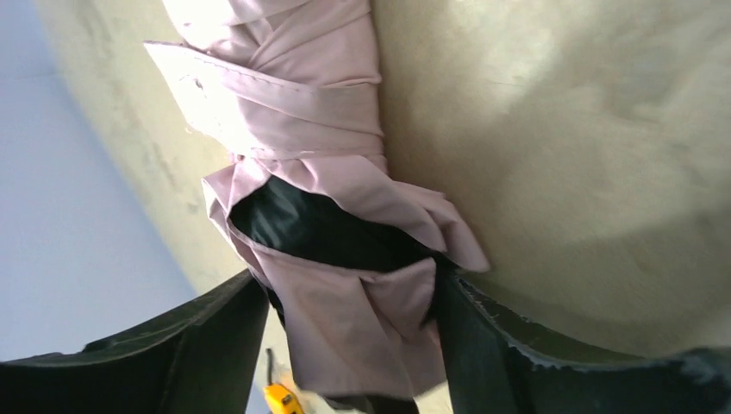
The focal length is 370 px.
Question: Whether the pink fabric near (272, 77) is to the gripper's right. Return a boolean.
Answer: false

